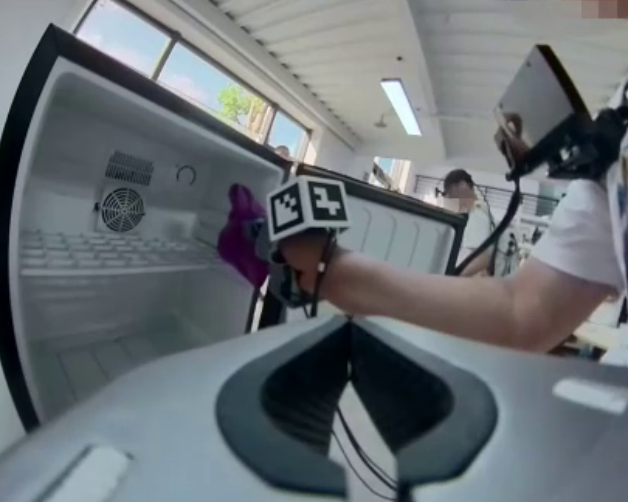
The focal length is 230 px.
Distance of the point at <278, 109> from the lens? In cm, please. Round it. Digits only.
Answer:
300
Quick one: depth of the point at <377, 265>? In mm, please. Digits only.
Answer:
269
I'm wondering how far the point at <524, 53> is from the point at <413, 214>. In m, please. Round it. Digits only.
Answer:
2.04
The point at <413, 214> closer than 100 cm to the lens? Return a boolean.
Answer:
True
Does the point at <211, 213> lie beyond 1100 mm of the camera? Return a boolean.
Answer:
False
